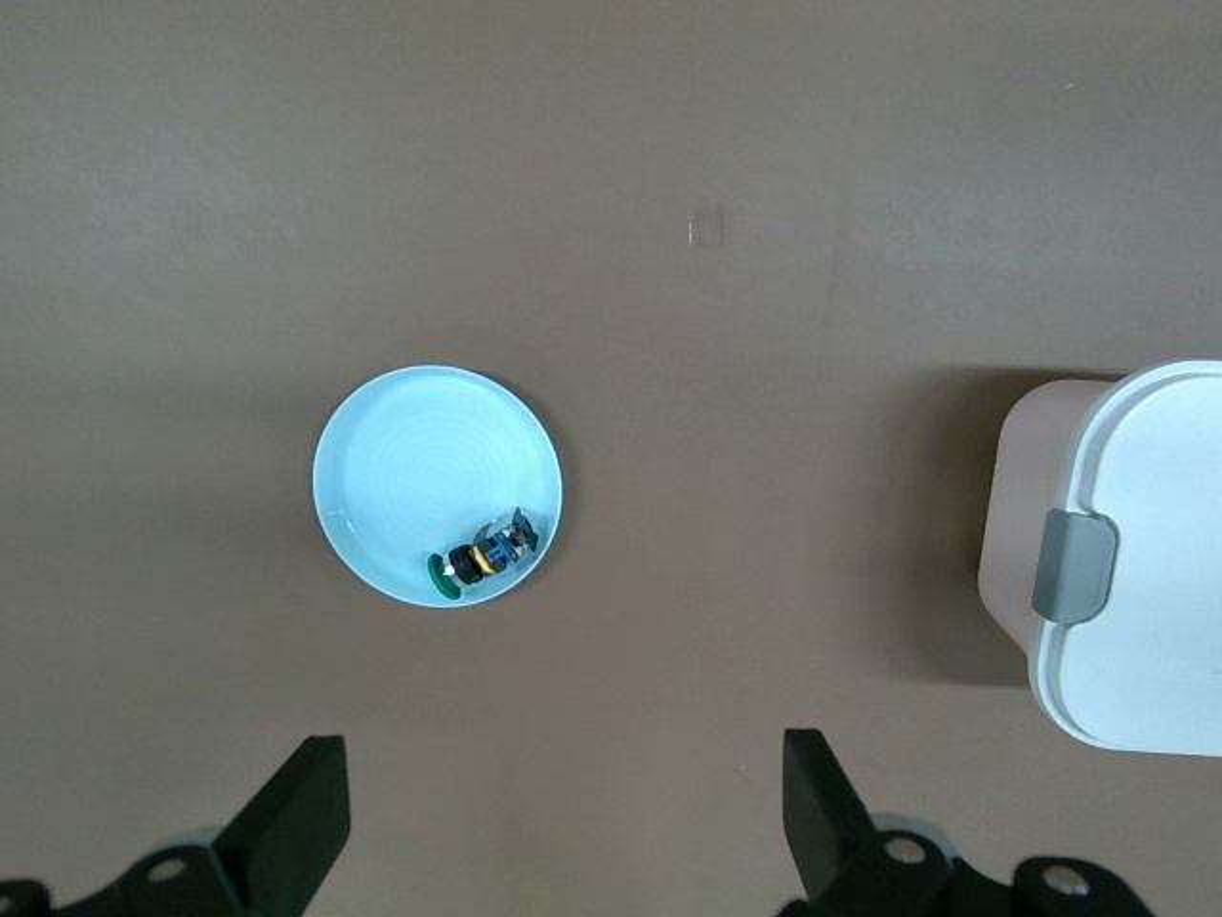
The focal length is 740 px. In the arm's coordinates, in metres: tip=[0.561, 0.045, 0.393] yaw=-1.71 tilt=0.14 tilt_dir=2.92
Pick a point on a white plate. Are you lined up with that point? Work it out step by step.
White plate: pixel (430, 449)
Where the gripper would land: (608, 429)
Gap right in the picture ≈ -0.135 m
Gap up in the picture ≈ -0.013 m
Picture right, in the arm's axes = (cos(yaw), sin(yaw)) = (cos(-1.71), sin(-1.71)) = (-0.139, -0.990)
Picture up, in the arm's axes = (-sin(yaw), cos(yaw)) = (0.990, -0.139)
Move = gap right × picture right + gap up × picture up = -0.135 × (-0.139, -0.990) + (-0.013) × (0.990, -0.139) = (0.006, 0.135) m
New position = tip + move = (0.561, 0.045) + (0.006, 0.135) = (0.567, 0.180) m
Distance to move = √(0.006² + 0.135²) = 0.135 m
Lined up (within 0.02 m)? 0.135 ≥ 0.02, so no
